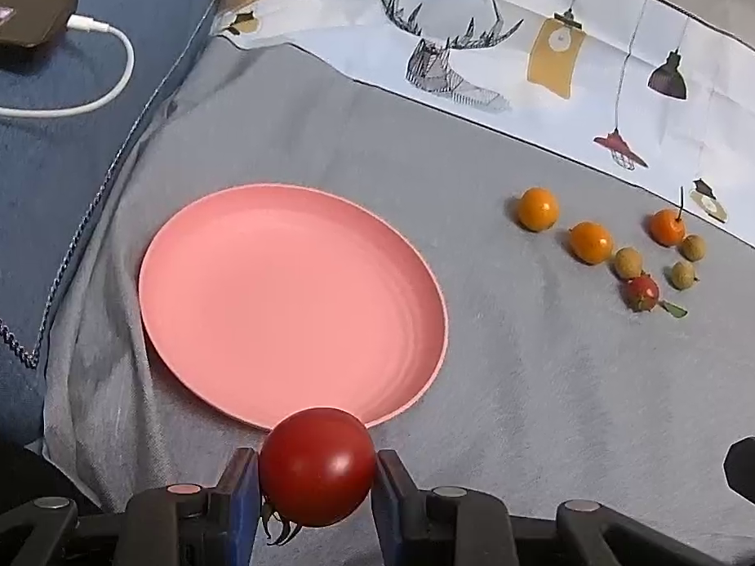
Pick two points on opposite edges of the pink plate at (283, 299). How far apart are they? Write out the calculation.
Real size ≈ 20.0 cm
Edge pixels: (141, 309), (443, 301)
Size in the image = sqrt((443 - 141)^2 + (309 - 301)^2) = 302 px
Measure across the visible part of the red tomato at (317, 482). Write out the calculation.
Real size ≈ 3.0 cm
Edge pixels: (317, 407), (317, 526)
Size in the image = 526 - 407 = 119 px
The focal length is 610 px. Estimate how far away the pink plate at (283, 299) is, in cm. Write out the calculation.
Distance from the camera = focal length * real size / size in the image = 610 * 20.0 / 302 = 40.4 cm
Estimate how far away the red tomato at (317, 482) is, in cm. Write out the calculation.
Distance from the camera = focal length * real size / size in the image = 610 * 3.0 / 119 = 15.4 cm
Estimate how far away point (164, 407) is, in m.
0.331
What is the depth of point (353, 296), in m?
0.418
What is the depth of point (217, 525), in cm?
10.3
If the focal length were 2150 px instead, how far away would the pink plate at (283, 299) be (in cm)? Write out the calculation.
Distance from the camera = focal length * real size / size in the image = 2150 * 20.0 / 302 = 142.4 cm
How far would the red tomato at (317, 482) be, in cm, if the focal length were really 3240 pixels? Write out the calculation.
Distance from the camera = focal length * real size / size in the image = 3240 * 3.0 / 119 = 81.7 cm
